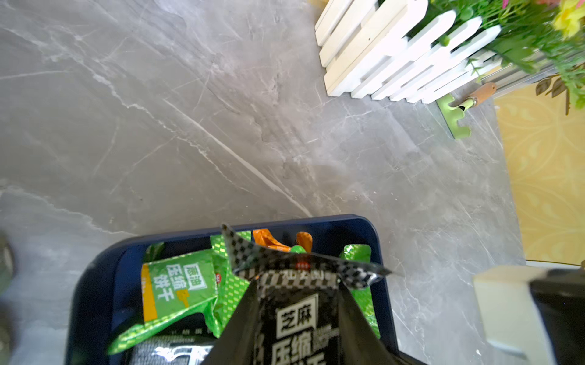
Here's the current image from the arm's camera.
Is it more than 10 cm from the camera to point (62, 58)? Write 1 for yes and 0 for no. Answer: 1
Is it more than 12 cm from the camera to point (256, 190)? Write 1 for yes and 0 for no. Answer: 1
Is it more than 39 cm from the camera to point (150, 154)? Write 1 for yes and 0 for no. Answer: 0
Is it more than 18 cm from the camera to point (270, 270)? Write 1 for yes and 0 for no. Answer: 0
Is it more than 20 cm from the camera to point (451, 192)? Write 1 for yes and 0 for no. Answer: 1
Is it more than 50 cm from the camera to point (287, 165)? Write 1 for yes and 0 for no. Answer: 0
